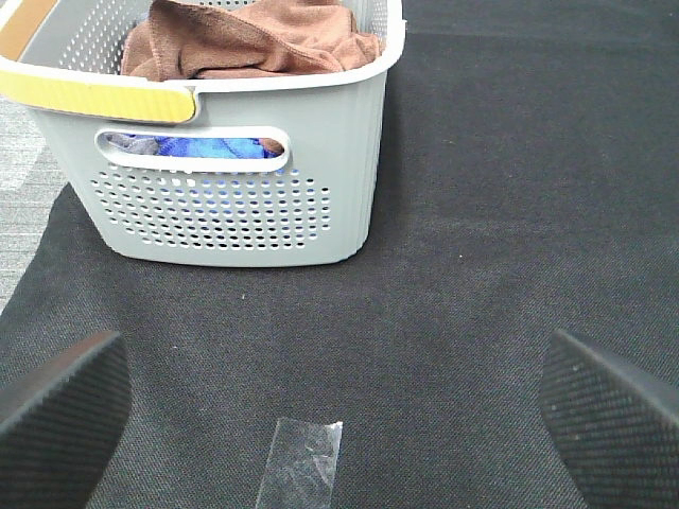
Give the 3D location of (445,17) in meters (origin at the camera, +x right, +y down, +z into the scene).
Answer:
(0.142, -0.282, 0.695)

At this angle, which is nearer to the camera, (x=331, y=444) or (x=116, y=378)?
(x=116, y=378)

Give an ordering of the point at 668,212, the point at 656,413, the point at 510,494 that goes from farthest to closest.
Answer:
the point at 668,212 > the point at 510,494 > the point at 656,413

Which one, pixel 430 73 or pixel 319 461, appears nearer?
pixel 319 461

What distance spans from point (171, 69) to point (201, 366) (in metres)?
0.276

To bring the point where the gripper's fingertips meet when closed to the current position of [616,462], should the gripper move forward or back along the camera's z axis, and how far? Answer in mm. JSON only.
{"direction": "back", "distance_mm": 26}

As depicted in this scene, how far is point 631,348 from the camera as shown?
0.388 metres

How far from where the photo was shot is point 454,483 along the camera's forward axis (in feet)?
1.079

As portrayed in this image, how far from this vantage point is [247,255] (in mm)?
416

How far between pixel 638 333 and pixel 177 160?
0.355 m

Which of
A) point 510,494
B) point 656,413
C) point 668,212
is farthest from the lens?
point 668,212

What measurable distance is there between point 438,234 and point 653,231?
185 millimetres

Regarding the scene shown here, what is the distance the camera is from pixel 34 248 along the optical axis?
1.486ft

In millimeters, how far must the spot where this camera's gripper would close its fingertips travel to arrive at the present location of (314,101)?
215

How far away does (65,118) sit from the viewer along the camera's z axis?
0.320 m

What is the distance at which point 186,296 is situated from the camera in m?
0.419

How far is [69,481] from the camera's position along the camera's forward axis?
0.096m

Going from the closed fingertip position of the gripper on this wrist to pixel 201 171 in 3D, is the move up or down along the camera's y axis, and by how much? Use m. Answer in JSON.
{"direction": "up", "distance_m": 0.071}

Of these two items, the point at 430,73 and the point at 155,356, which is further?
the point at 430,73

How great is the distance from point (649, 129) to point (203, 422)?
20.18 inches

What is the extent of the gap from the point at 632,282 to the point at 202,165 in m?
0.347

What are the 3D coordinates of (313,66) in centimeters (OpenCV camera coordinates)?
(-2.2, -15.1, 47.8)

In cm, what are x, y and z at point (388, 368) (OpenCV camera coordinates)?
(3.7, 9.9, 37.9)

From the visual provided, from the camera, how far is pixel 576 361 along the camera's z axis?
0.107m

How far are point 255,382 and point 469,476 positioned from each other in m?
0.154

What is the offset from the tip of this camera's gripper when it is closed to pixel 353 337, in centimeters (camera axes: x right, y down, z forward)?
(1.2, 4.9, 27.4)

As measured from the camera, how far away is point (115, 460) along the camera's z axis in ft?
1.107
